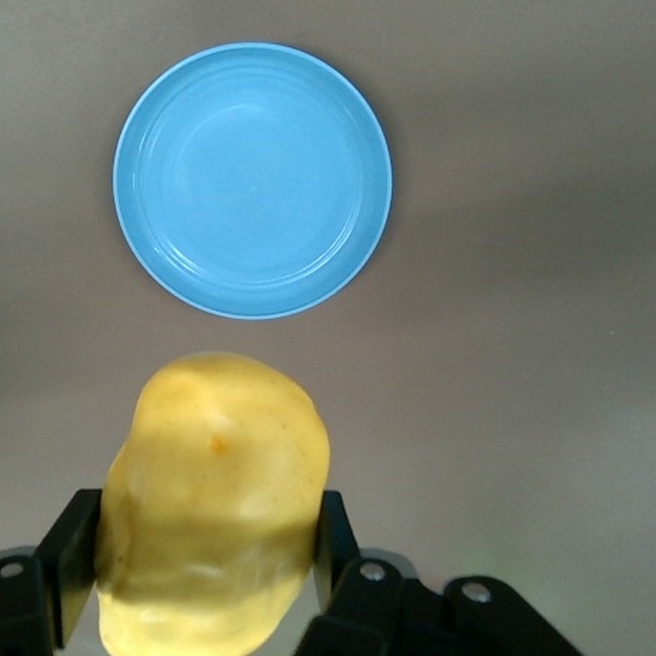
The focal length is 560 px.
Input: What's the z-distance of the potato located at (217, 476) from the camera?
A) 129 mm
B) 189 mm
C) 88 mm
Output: A)
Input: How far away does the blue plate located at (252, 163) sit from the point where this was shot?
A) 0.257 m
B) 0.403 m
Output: B)
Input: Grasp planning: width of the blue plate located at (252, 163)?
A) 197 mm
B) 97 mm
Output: A)
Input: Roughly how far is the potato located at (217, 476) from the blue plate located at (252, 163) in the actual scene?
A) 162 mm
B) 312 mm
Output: B)
